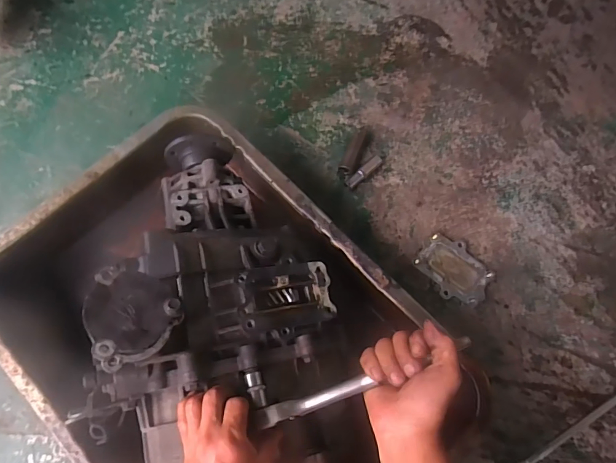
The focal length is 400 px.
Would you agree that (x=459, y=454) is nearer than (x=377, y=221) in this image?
Yes

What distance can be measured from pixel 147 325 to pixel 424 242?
1.522 ft

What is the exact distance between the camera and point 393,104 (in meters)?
0.737

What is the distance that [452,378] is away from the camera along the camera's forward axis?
1.183 ft

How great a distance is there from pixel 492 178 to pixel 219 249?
49.4 cm

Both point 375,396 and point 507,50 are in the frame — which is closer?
point 375,396

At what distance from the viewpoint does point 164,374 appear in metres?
0.417

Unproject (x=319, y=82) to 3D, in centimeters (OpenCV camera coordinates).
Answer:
(2.3, -28.1, 75.7)

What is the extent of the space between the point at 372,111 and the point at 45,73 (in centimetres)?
60.7

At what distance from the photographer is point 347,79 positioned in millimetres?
760

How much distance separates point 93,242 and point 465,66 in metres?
0.747

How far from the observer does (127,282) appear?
15.32 inches

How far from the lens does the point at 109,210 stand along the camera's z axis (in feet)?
2.145

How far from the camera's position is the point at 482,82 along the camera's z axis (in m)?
0.765

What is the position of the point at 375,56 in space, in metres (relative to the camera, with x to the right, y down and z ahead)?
(0.129, -0.336, 0.772)

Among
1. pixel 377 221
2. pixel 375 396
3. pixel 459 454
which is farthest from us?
pixel 377 221

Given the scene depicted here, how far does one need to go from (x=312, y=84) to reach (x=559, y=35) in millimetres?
494

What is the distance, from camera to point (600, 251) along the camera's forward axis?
66.7cm

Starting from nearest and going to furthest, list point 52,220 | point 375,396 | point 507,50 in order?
point 375,396
point 52,220
point 507,50

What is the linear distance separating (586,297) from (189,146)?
2.188 feet

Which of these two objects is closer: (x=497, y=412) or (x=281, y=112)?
(x=497, y=412)

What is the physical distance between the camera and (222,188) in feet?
1.855

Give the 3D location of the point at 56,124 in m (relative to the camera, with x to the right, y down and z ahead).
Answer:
(-0.447, -0.191, 0.716)
